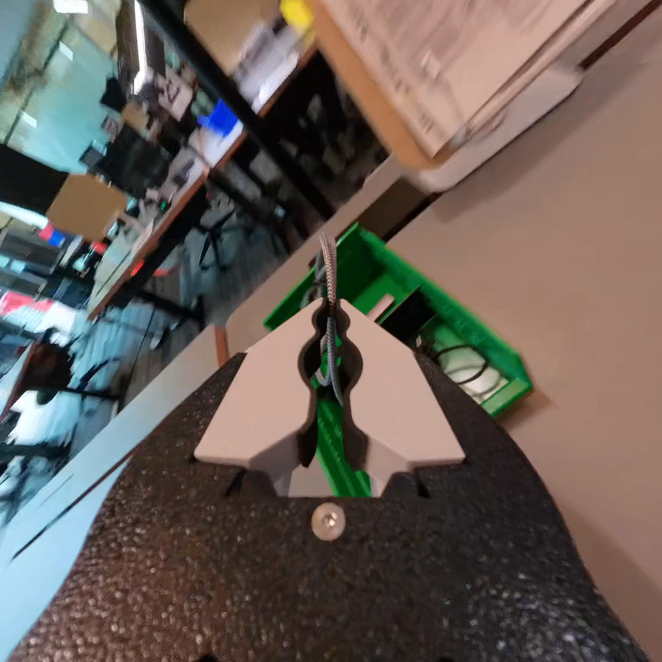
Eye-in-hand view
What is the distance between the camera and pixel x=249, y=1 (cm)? 109 centimeters.
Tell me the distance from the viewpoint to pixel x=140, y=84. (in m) 1.08 meters.
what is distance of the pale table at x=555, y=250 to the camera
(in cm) 33 centimeters.
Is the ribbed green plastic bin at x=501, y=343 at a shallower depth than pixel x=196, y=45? Yes.
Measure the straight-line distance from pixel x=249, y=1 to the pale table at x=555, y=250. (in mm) 1538 millimeters.
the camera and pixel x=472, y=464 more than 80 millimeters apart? No.
